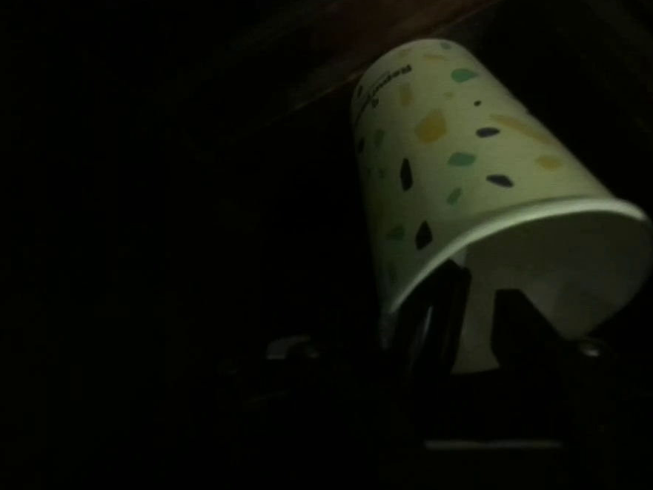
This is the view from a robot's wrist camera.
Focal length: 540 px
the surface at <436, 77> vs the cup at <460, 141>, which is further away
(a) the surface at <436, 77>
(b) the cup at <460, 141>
a
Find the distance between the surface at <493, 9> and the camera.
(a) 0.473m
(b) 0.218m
b
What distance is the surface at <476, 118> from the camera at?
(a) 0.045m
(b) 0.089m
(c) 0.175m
c
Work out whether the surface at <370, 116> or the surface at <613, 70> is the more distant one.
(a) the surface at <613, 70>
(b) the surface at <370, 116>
b
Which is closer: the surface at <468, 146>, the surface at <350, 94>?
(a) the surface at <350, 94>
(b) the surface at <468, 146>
b
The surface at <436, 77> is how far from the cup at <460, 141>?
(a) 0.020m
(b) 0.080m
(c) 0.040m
c
